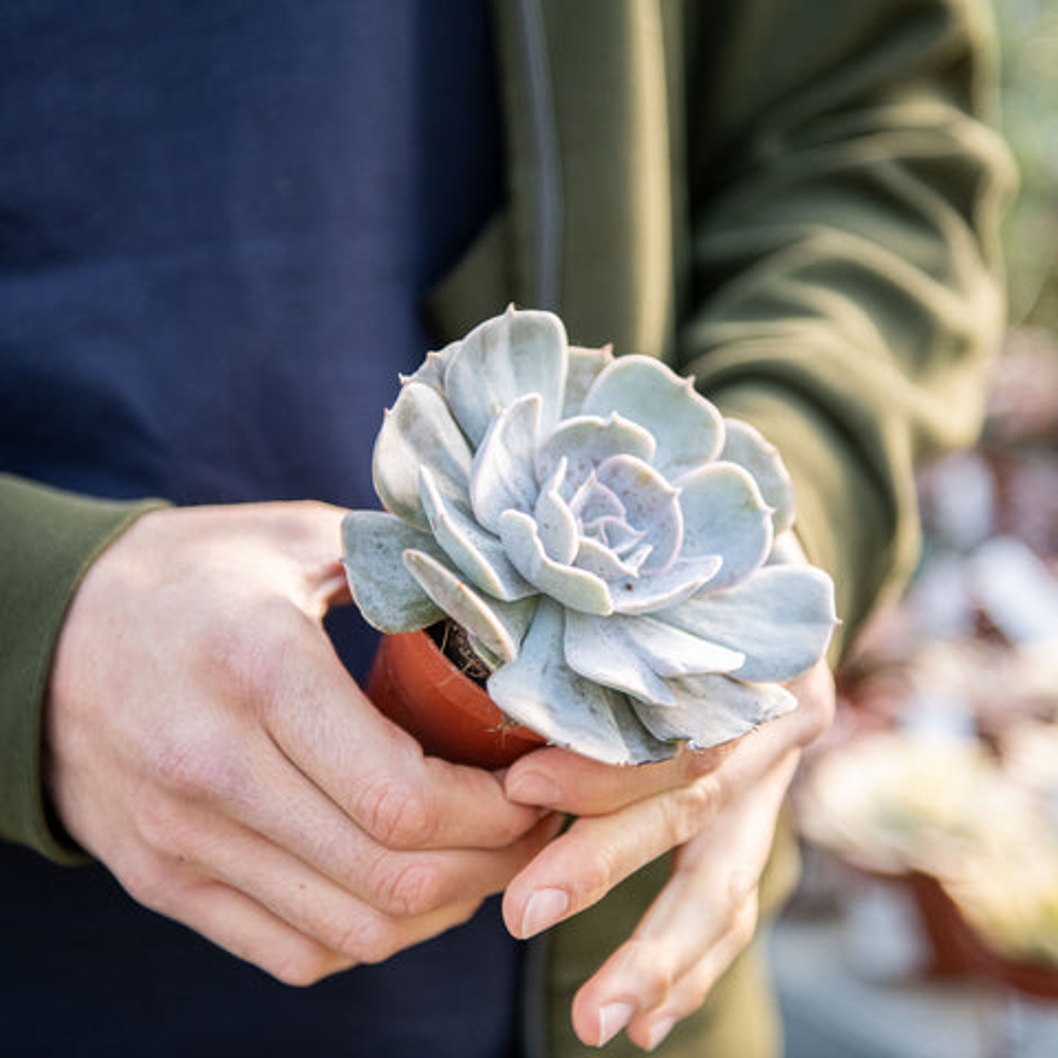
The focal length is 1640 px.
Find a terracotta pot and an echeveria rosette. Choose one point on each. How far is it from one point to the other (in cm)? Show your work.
Terracotta pot: pixel (444, 704), depth ~ 40.6 cm
Echeveria rosette: pixel (587, 543), depth ~ 37.7 cm
Difference across the image ~ 5.3 cm
Depth difference = 40.6 - 37.7 = 2.9 cm
Total distance = sqrt(difference across the image**2 + depth difference**2) = sqrt(5.3**2 + 2.9**2) = 6.0 cm
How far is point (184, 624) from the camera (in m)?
0.41
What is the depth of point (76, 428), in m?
0.53
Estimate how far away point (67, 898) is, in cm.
52.9
